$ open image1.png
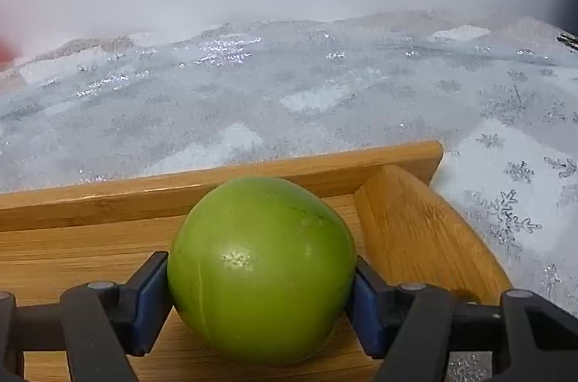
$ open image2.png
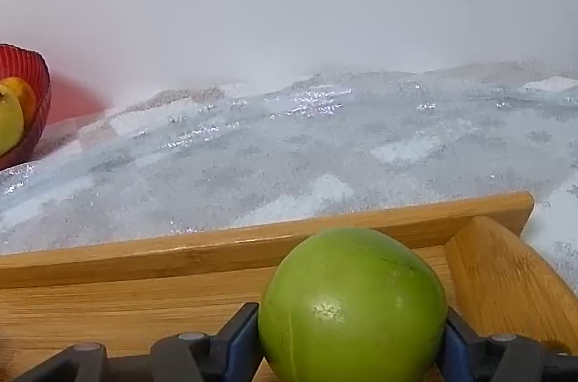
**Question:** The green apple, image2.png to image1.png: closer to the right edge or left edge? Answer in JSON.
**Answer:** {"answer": "left edge"}

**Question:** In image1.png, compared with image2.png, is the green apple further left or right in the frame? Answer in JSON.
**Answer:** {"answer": "left"}

